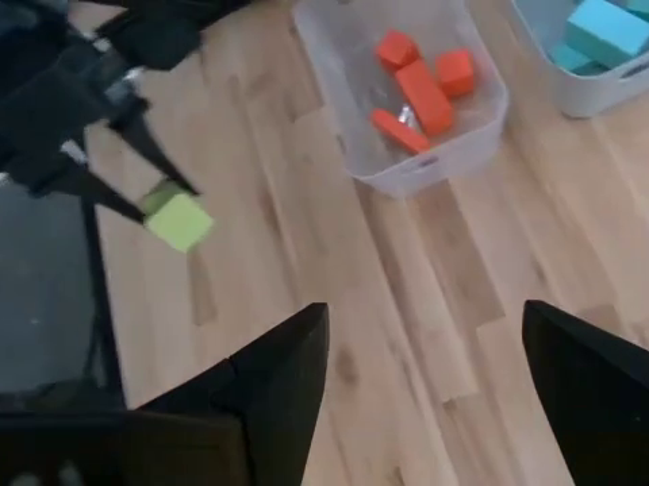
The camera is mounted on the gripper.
Ignore everything else; how wide is the green block at (179, 222)?
A: 6 centimeters
B: 3 centimeters
B
In the real world, how long is the red-orange rectangular block at (425, 95)?
A: 14 centimeters
B: 7 centimeters
C: 3 centimeters
B
I'm about to grab the red-orange rectangular block at (425, 95). How wide is it?
A: 3 centimeters
B: 5 centimeters
A
Is the green block at (179, 222) farther from the camera than the cyan block at (607, 33), or is it the other way around?
A: the green block
B: the cyan block
B
how far away is the red-orange rectangular block at (425, 95) from the green block at (179, 222)
A: 102 centimeters
B: 24 centimeters
C: 12 centimeters
D: 50 centimeters
B
